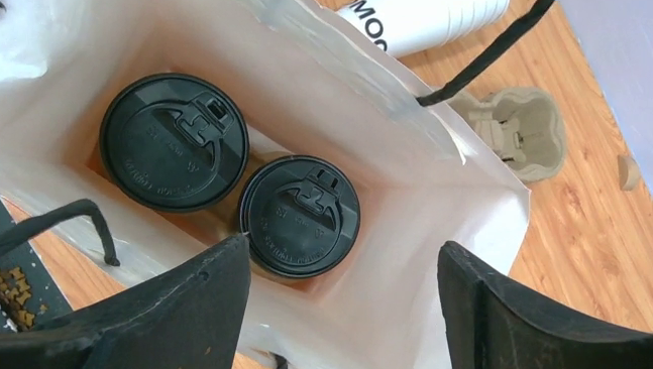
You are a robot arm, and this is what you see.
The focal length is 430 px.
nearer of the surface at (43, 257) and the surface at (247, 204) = the surface at (247, 204)
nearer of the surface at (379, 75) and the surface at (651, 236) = the surface at (379, 75)
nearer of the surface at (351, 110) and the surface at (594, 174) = the surface at (351, 110)
